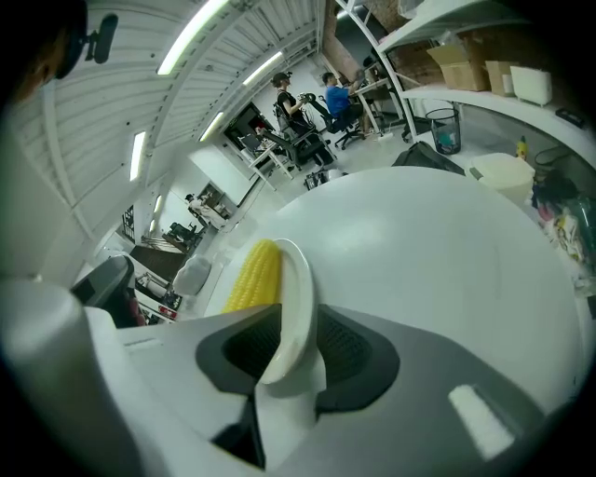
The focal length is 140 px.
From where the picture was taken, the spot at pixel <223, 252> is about 2.55 metres away.
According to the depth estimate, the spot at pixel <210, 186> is 3.66 metres from the camera.
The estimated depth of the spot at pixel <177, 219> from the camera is 4.01 metres.
